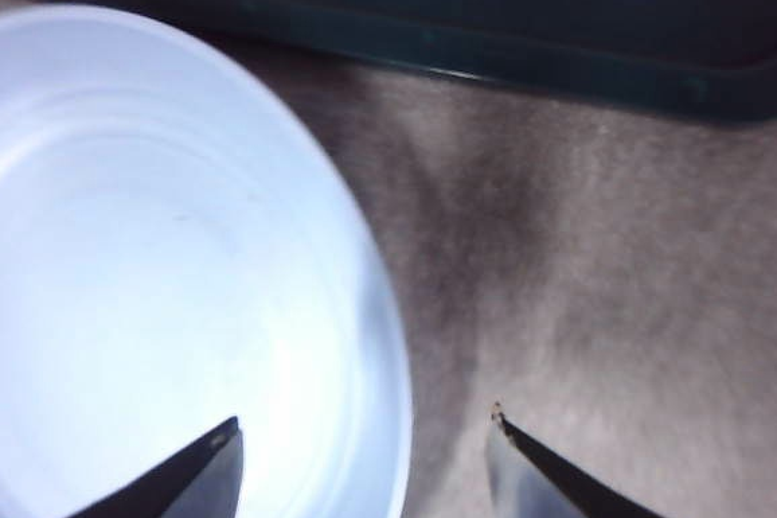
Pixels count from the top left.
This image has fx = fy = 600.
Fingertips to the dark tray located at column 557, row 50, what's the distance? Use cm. 9.8
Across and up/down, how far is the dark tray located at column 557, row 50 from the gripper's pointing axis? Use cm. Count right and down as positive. (4.4, -7.9)
